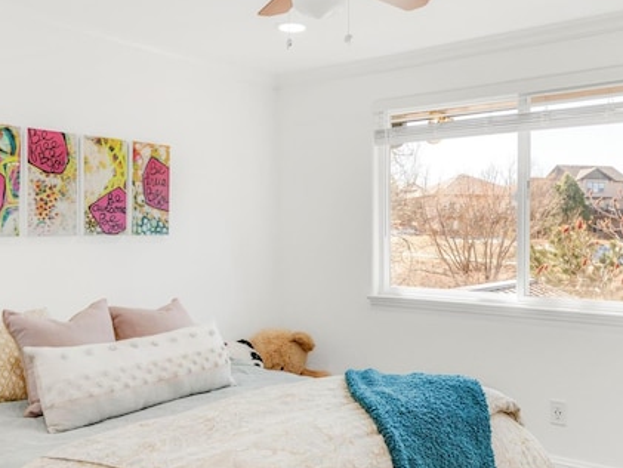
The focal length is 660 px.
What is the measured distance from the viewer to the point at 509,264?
3.72 metres

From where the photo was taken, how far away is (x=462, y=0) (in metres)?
3.00

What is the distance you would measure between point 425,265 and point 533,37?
1436mm

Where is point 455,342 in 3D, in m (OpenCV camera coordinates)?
(0.83, 0.63, 3.78)

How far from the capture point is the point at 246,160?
4352 mm

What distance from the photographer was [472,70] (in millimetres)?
3717

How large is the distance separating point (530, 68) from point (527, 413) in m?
1.85

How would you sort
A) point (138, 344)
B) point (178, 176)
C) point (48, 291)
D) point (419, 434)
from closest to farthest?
point (419, 434)
point (138, 344)
point (48, 291)
point (178, 176)

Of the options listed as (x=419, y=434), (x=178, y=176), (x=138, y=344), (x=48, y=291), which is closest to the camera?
(x=419, y=434)

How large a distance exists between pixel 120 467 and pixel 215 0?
82.9 inches

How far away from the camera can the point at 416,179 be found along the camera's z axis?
13.4 feet

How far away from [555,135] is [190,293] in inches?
89.3

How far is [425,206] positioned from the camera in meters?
4.07

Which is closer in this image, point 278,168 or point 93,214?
point 93,214

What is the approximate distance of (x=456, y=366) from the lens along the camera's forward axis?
3753 mm

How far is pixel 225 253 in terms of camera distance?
13.7 feet

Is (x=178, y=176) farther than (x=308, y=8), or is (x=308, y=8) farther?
(x=178, y=176)

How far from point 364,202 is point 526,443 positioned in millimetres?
2098

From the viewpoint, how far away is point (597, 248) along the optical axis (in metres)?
3.43

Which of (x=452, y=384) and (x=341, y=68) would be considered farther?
(x=341, y=68)

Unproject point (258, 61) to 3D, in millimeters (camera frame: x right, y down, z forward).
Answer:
(-331, -1068, 4099)

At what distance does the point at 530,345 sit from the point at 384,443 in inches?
74.0

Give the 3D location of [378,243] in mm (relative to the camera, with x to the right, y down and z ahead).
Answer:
(424, 62, 4178)
